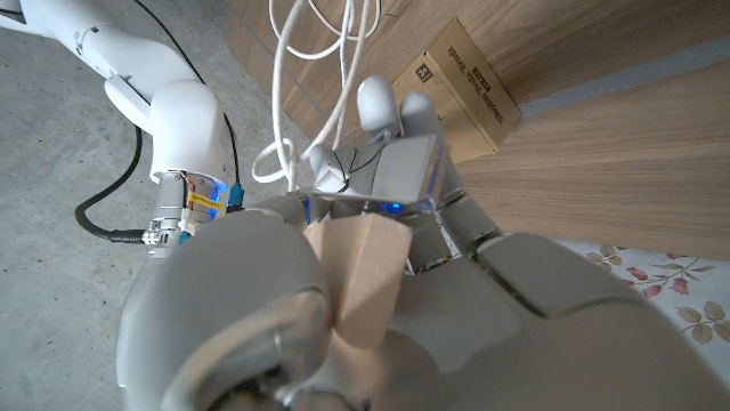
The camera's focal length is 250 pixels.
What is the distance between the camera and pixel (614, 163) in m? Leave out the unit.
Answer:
0.313
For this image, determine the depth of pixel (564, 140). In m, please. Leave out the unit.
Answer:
0.332
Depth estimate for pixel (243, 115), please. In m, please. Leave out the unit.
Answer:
0.834
